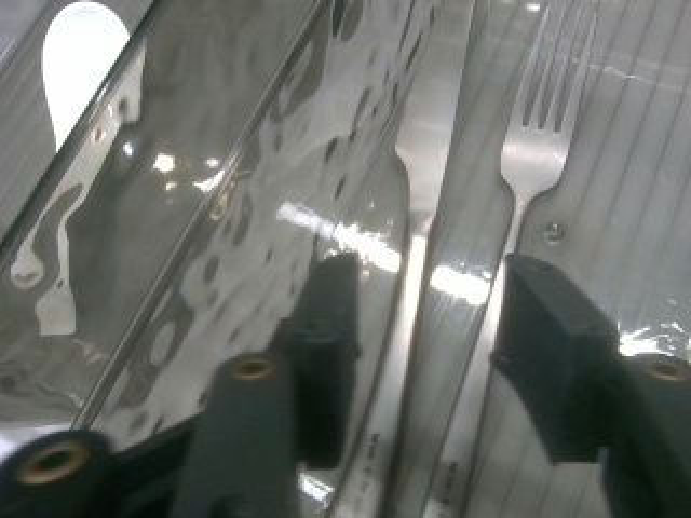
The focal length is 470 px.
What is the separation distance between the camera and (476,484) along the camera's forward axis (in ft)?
0.482

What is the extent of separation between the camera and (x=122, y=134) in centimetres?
13.1

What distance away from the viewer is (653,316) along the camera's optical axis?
0.484ft

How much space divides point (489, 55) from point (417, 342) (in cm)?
12.0

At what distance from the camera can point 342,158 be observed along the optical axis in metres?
0.159

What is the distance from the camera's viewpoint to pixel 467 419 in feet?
0.500

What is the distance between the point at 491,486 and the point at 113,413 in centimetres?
11.2

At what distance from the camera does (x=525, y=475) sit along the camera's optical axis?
14.4 cm

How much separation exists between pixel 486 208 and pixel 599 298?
0.050 metres

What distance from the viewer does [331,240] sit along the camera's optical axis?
17.8 centimetres

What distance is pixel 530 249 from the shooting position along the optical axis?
16.3 cm

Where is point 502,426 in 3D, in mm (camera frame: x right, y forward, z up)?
(51, 149, -55)

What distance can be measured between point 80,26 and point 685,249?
25.1 cm

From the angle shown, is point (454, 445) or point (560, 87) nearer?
point (454, 445)

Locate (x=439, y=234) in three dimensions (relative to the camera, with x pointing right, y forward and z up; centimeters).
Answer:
(3.5, 17.1, 0.9)

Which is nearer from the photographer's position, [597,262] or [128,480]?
[128,480]

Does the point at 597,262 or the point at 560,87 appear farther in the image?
the point at 560,87
